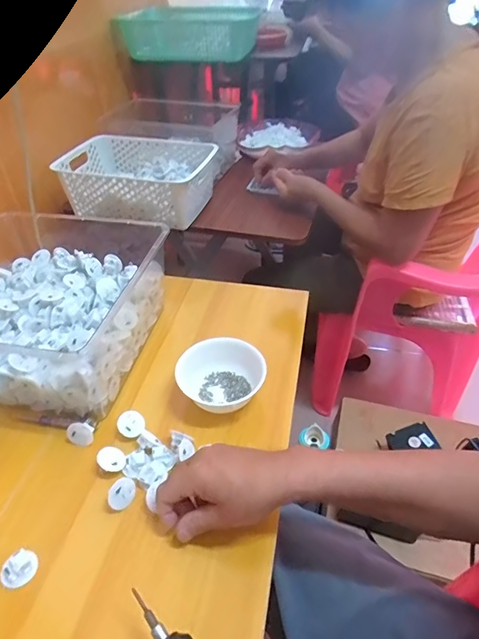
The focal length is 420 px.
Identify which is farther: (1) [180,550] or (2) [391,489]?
(1) [180,550]

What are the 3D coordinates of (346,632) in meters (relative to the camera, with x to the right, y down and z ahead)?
(0.114, 0.335, 0.445)

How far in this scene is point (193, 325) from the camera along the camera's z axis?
79.4 cm

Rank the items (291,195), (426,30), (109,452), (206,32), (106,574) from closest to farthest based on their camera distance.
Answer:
(106,574), (109,452), (426,30), (291,195), (206,32)

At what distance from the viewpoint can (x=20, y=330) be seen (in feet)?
1.933

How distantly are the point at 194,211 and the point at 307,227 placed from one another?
236mm

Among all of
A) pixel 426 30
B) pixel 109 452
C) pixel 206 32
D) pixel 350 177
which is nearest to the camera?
pixel 109 452

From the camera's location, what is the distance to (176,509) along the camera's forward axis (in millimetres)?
430

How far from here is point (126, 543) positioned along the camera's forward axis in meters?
0.428

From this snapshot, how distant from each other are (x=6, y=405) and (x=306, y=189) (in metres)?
0.664

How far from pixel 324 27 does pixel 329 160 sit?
2.071 ft

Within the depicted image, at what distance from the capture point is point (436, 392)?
3.563ft

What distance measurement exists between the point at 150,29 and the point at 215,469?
1.201m

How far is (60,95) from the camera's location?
3.554 feet

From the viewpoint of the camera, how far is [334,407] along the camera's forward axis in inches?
44.33

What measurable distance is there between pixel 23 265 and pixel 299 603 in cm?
62.7

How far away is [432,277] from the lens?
2.587 ft

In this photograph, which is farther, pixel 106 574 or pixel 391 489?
pixel 106 574

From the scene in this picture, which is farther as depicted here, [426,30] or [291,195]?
[291,195]

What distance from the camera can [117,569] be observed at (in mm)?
411

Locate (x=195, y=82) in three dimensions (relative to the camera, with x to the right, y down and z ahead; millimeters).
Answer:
(-137, -729, 1281)

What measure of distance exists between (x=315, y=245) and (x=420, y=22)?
0.609 m

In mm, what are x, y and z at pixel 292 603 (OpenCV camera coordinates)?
(60, 319, 467)
